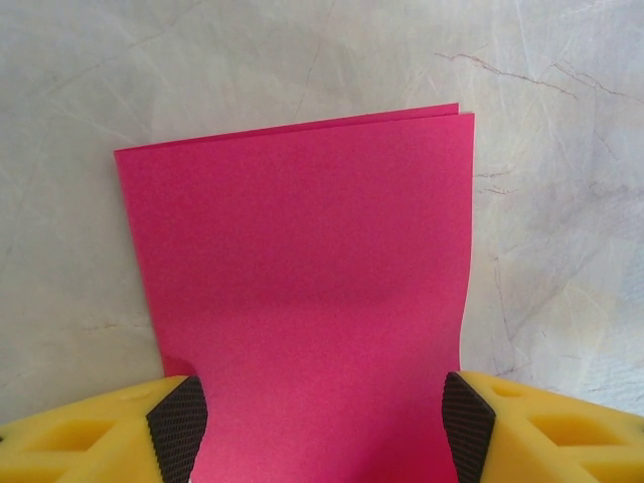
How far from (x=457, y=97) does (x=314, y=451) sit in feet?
0.365

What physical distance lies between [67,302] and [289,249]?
4.6cm

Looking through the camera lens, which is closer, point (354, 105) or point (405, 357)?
point (354, 105)

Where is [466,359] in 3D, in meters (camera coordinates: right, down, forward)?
(0.056, 0.044, 0.147)

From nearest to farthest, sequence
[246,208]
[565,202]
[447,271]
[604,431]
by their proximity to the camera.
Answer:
[604,431] < [246,208] < [447,271] < [565,202]

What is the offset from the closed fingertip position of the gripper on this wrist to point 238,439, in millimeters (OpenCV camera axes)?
(-21, 15, 8)

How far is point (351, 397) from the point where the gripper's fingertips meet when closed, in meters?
0.031

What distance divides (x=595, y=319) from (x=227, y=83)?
210mm

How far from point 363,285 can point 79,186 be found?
7.1 centimetres

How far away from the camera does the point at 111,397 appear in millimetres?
75

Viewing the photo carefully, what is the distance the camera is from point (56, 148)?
0.220 feet

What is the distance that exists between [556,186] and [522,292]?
0.043 meters

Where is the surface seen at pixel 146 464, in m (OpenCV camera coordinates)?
(-0.029, 0.038, 0.067)

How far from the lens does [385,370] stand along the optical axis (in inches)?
4.87

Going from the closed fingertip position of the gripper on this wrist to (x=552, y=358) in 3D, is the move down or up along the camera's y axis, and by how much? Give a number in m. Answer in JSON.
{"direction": "down", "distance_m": 0.019}

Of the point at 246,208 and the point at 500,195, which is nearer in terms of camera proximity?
the point at 246,208

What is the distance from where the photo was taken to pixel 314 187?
0.305 ft

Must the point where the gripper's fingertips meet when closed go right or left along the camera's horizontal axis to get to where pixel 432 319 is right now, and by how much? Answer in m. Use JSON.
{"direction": "right", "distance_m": 0.037}

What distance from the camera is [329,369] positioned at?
112mm

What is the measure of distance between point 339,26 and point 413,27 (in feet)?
0.073

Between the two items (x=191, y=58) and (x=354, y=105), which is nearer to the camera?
(x=191, y=58)

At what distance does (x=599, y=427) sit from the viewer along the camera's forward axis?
0.211ft

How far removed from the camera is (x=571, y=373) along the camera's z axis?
0.199m

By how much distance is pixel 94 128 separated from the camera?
0.069 metres

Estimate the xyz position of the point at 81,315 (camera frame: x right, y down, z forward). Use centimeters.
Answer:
(-4.5, 1.4, 7.6)

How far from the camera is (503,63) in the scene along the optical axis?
0.118 meters

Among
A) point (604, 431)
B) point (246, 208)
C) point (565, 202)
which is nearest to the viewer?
point (604, 431)
